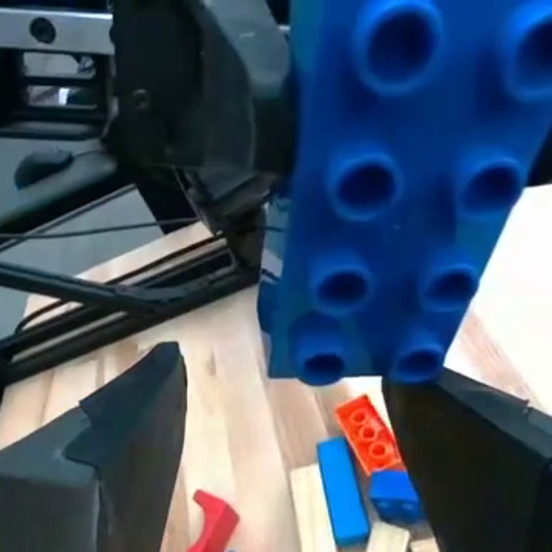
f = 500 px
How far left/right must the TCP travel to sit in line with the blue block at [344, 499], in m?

My estimate is 0.061 m right.

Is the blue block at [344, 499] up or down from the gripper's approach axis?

It's down in the gripper's frame.

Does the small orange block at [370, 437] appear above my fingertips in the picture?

No.

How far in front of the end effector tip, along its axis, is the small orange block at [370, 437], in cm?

Still 22.5 cm.

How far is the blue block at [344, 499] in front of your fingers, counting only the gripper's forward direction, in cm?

18.7 cm more.

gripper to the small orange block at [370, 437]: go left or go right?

The small orange block at [370, 437]? right.

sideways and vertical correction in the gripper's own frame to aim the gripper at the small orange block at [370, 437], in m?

Shift 0.086 m right and 0.195 m down.

